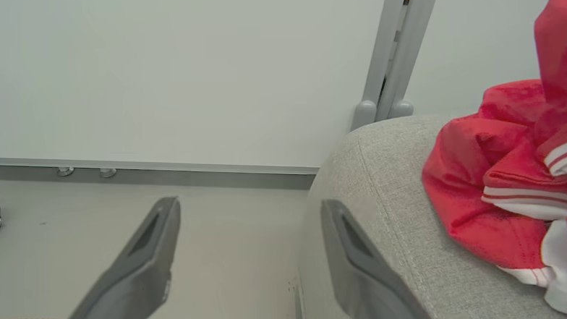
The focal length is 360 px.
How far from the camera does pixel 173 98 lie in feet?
2.169

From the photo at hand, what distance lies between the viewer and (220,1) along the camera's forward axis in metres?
0.574

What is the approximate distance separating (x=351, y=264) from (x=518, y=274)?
19.2 cm

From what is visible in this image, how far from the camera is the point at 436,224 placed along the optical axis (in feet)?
0.922

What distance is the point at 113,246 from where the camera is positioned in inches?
25.28

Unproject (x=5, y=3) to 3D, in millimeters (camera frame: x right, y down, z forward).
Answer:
(-460, -263, 538)

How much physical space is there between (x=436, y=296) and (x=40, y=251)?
68.1 centimetres

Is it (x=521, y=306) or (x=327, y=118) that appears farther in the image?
(x=327, y=118)

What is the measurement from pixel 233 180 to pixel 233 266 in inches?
9.75

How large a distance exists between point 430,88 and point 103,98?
0.611 meters

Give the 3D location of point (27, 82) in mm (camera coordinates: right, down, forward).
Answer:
(-482, -147, 618)

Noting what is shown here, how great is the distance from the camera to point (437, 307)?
0.770 feet

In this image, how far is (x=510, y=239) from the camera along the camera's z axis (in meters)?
0.236

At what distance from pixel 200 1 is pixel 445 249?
50.8cm

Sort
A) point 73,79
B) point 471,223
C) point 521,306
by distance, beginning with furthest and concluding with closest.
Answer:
point 73,79, point 471,223, point 521,306

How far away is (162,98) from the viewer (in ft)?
2.163

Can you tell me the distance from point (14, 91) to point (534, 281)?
0.803 m

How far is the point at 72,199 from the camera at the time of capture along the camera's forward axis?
73.6 centimetres

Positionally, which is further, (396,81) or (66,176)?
(66,176)

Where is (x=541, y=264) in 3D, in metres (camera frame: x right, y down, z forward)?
(0.151, 0.062, 0.222)

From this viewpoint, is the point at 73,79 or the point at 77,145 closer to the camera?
the point at 73,79

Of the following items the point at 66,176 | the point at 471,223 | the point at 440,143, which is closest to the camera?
the point at 471,223

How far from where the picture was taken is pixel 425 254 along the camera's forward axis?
0.873ft
